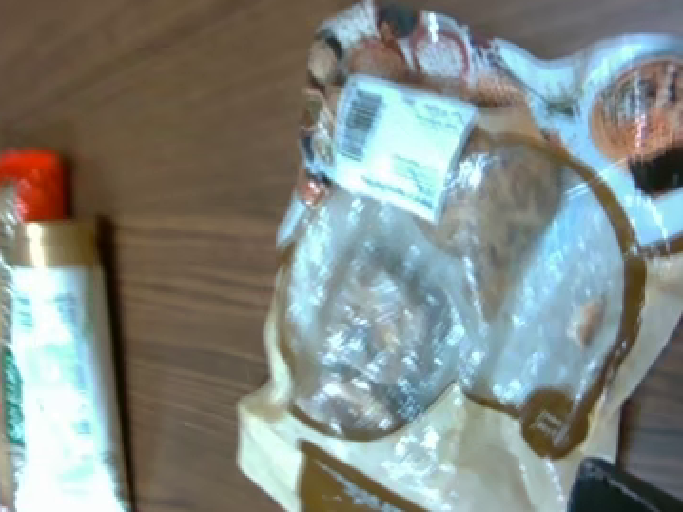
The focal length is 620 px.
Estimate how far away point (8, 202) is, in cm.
36.5
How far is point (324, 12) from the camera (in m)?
0.257
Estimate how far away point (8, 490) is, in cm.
41.2
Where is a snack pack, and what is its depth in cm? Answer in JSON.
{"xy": [524, 181], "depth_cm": 19.0}
